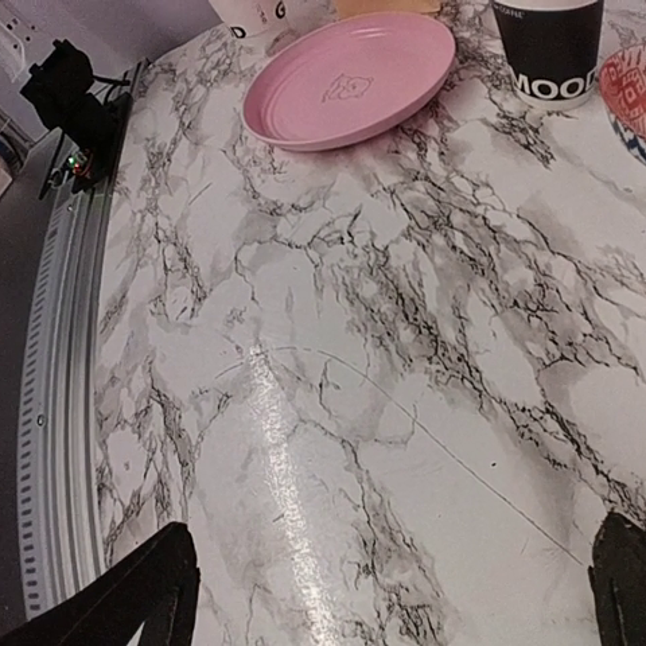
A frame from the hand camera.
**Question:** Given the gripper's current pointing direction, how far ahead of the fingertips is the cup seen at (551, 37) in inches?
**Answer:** 9.5 in forward.

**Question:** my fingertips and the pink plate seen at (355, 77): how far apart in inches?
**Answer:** I'd put it at 15.9 in.

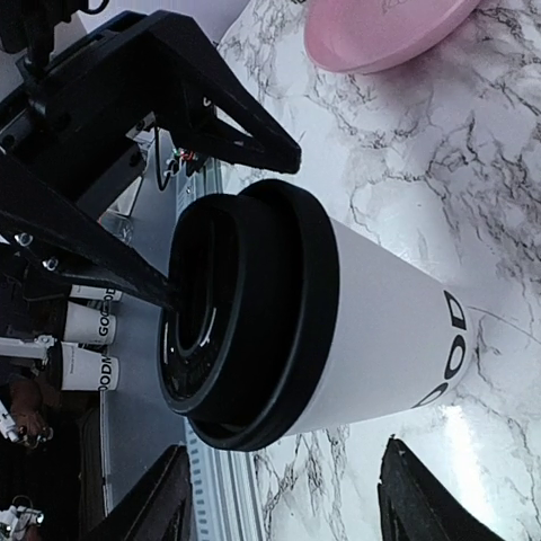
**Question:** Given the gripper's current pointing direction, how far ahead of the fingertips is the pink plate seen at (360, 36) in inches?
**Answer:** 10.8 in forward.

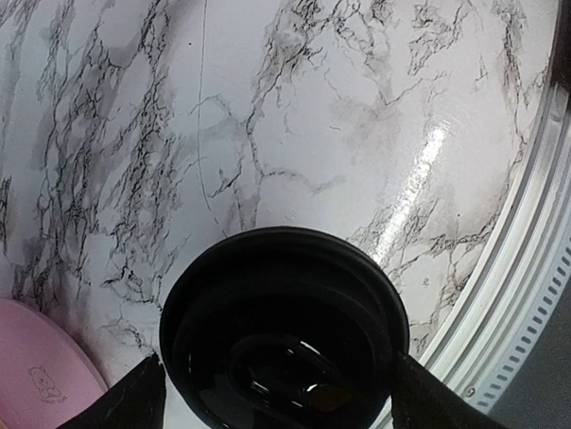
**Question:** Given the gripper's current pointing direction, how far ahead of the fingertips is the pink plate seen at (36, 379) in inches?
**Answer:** 2.9 in forward.

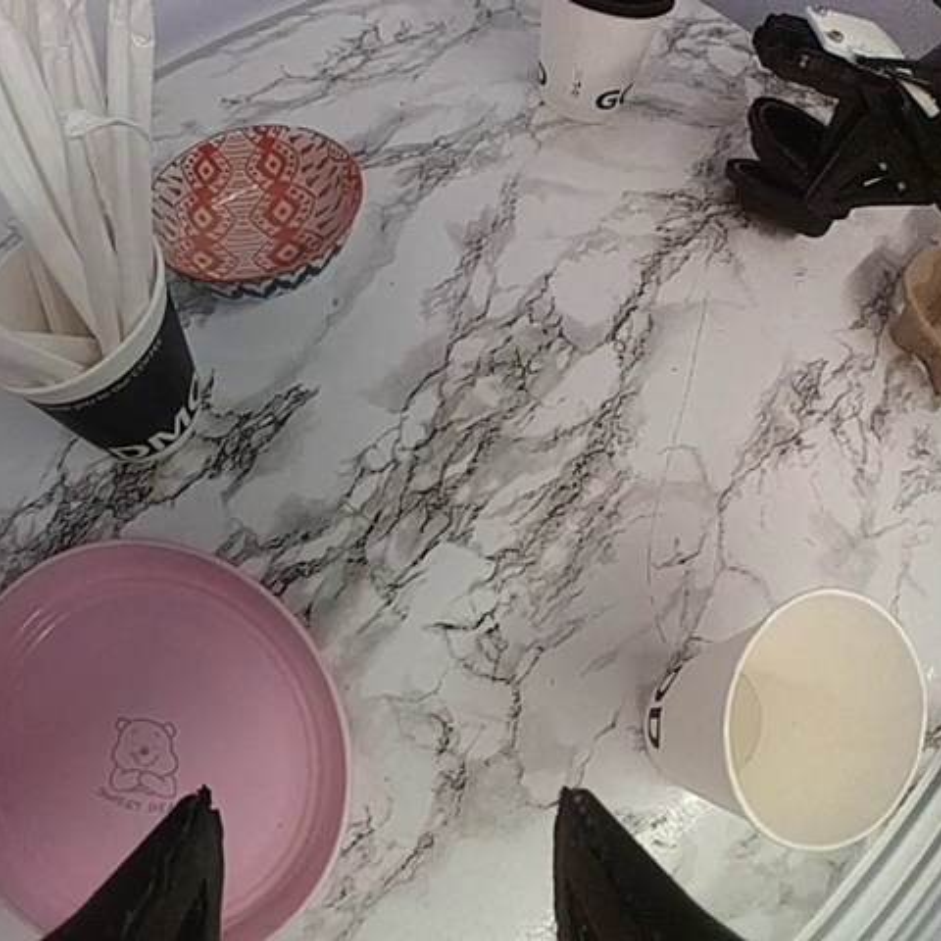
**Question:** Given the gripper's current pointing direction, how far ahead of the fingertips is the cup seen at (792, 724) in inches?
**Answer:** 4.5 in forward.

